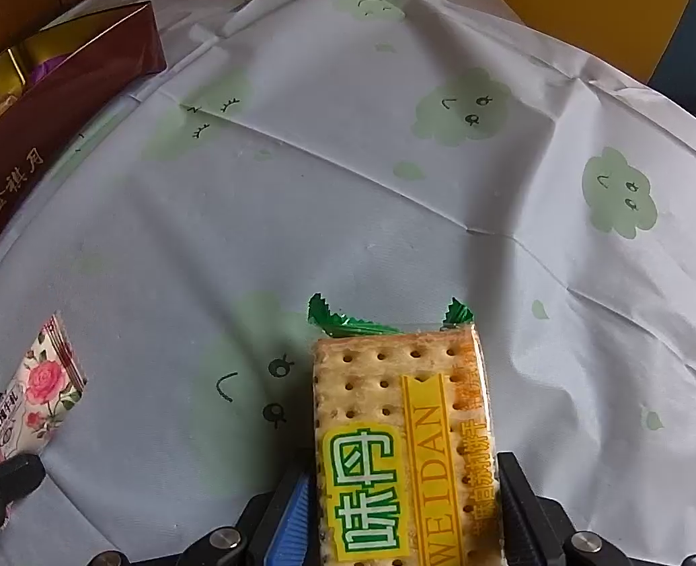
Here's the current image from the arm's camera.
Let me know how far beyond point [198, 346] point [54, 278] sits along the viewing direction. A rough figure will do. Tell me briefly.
Roughly 1 inch farther from the camera.
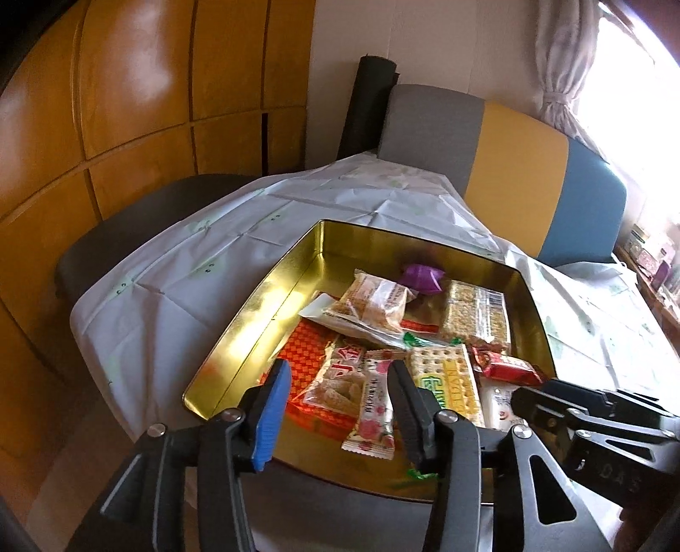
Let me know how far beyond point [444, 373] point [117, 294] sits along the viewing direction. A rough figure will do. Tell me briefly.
Roughly 4 inches farther from the camera.
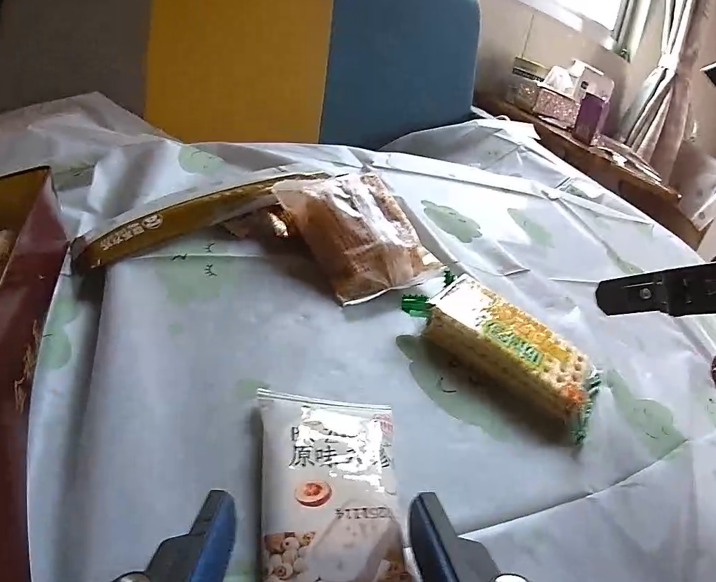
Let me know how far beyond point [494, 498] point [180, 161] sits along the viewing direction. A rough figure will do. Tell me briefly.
Roughly 7 inches farther from the camera.
